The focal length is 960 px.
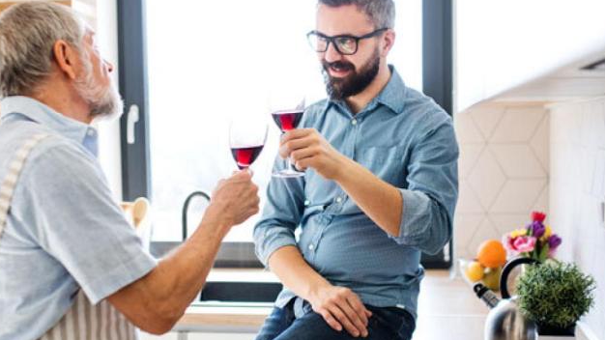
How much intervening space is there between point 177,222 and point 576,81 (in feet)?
7.76

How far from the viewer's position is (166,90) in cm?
349

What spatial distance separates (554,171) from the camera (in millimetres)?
3055

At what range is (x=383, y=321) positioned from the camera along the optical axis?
190 cm

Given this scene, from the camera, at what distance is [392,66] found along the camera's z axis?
208cm

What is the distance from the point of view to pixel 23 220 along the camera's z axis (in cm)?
149

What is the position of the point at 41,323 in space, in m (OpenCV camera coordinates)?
(-0.42, 0.25, 1.55)

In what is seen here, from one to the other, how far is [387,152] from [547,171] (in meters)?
1.34

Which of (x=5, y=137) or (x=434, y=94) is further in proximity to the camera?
(x=434, y=94)

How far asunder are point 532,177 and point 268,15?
42.4 inches

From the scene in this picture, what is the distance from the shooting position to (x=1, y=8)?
3.10 meters

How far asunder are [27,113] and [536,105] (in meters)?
1.97

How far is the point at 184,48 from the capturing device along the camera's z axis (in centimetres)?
348

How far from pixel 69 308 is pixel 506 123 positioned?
195 centimetres

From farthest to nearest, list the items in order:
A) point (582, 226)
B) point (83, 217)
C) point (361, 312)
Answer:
point (582, 226) > point (361, 312) > point (83, 217)

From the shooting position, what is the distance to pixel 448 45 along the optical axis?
3.33 m

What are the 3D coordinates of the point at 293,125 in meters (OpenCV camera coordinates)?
(-0.02, -0.08, 1.78)

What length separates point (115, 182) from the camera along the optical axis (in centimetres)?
346

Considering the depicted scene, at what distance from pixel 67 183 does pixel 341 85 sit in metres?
0.74

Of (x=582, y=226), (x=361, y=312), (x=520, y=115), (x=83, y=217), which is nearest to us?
(x=83, y=217)

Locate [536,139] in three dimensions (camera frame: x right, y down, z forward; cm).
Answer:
(77, -10, 316)

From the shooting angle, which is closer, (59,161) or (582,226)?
(59,161)
